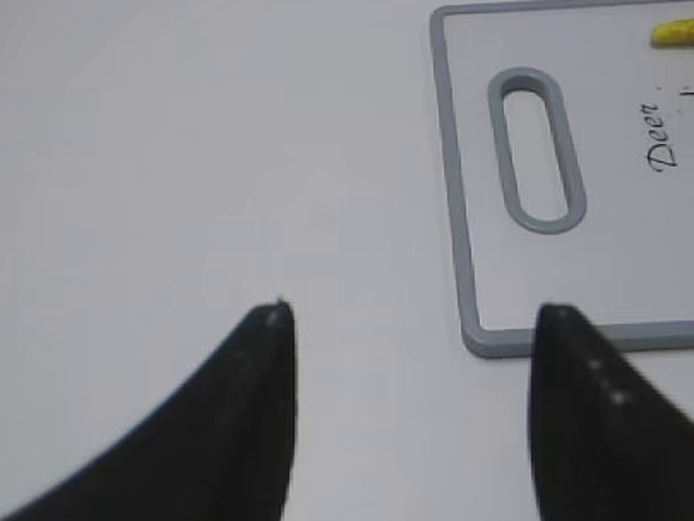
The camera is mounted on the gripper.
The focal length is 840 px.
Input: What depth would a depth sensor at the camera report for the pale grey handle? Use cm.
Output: around 47.6 centimeters
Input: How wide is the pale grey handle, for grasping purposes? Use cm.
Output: around 4.0 centimeters
